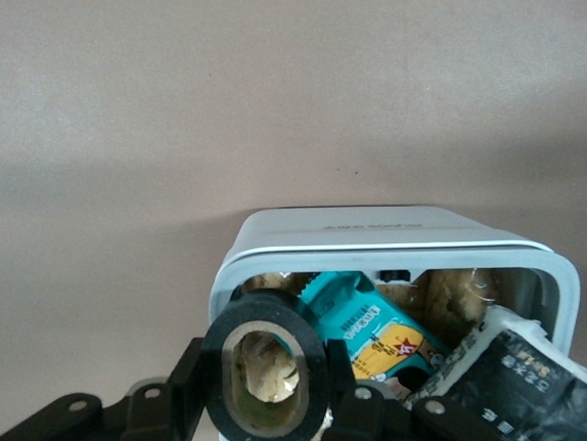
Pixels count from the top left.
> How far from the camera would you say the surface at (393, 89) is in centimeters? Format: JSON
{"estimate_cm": 25.6}
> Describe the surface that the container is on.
It is a plain, smooth, beige-grey surface.
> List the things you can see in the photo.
A roll of black tape, black gripper jaws, a pale container, a teal packet, a black and white packet and some brownish items in clear wrapping are in view.
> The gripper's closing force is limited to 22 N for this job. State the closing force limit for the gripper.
The gripper's closing force limit is 22 N.
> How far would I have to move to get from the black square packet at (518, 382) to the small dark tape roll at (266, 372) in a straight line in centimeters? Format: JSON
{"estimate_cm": 9.2}
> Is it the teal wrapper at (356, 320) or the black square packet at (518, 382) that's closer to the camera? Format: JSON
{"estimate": "black square packet"}
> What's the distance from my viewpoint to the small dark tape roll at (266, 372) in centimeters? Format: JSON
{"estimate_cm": 15.6}
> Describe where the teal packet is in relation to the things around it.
The teal packet is in the pale container, between the tape roll and the black and white packet.
